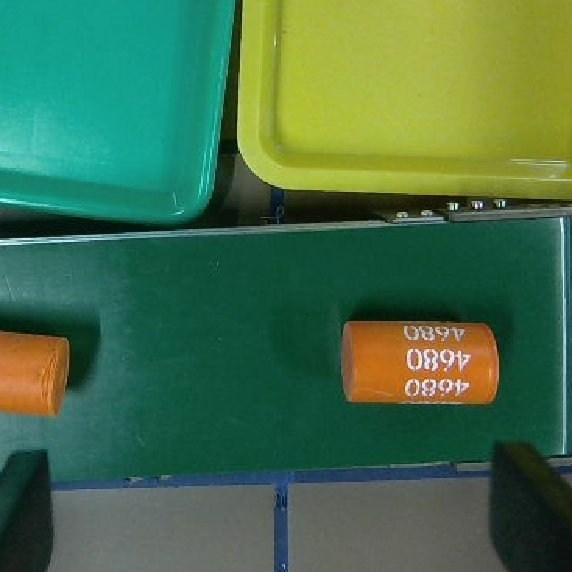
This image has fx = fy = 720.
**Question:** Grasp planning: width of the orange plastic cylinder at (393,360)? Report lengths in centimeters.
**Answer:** Best guess: 4.6 cm.

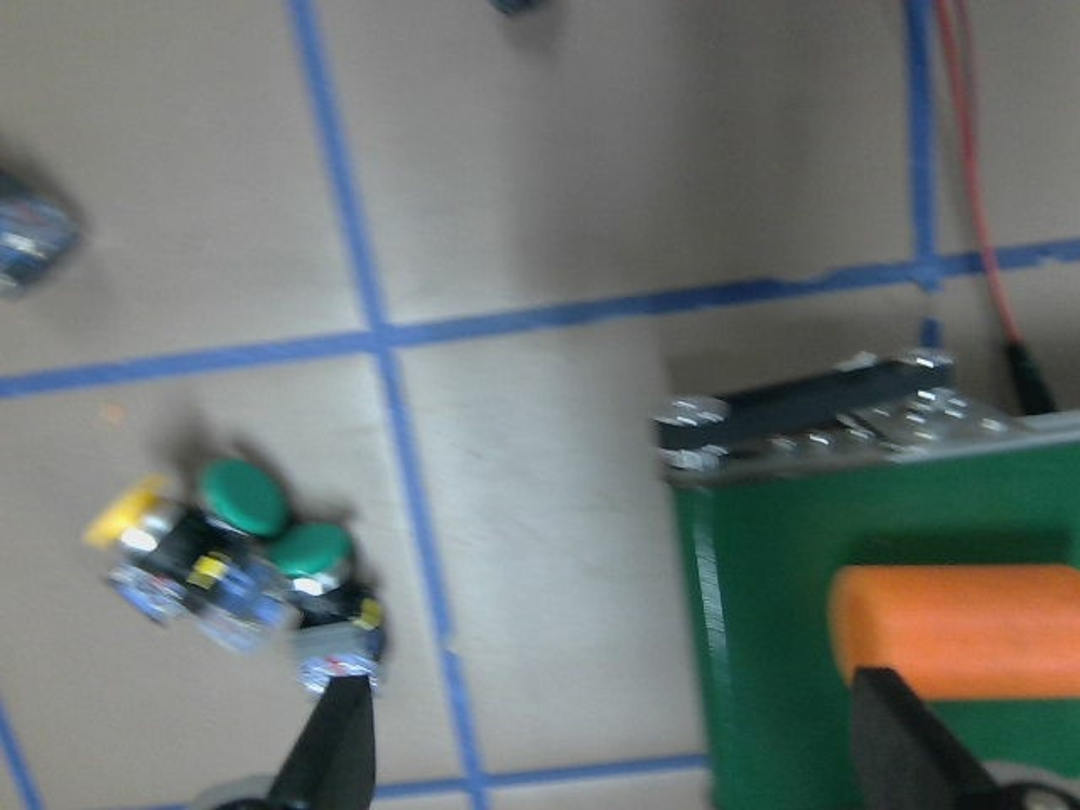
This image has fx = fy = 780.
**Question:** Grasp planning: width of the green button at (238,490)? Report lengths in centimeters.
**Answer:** Best guess: 2.7 cm.

